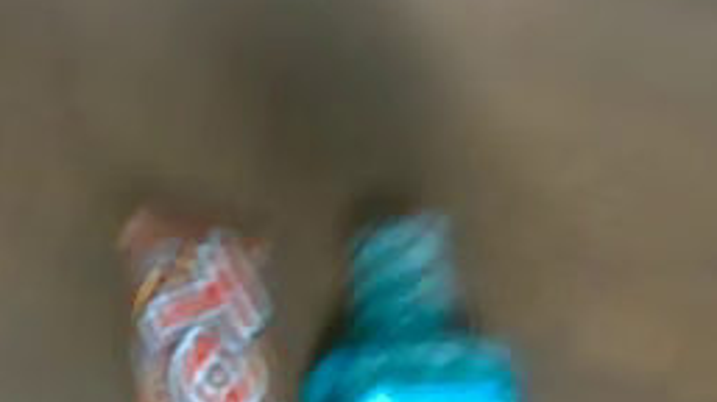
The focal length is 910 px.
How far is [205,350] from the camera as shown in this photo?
0.286 metres

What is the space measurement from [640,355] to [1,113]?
10.26 inches

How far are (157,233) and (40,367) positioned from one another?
0.058m

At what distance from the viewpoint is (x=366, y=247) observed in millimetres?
335

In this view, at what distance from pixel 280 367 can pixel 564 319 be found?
0.120 m

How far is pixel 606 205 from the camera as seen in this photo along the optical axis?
391mm

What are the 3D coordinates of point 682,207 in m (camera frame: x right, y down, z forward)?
(0.149, 0.003, 0.403)

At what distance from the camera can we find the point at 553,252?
375 mm

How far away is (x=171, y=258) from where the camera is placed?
311 millimetres

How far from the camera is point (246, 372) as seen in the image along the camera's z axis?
0.949 ft

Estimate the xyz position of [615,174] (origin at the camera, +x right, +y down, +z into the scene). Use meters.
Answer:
(0.115, -0.012, 0.398)

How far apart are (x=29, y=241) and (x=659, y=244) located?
254 millimetres

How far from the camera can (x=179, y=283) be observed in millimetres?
292

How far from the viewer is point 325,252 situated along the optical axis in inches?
13.57

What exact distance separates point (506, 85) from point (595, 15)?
67 mm

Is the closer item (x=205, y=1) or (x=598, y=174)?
(x=205, y=1)

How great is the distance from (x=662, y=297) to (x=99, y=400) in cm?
23.3

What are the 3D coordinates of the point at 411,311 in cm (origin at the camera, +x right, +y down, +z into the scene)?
(1.9, 3.9, 31.6)

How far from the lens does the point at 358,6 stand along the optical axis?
1.266ft
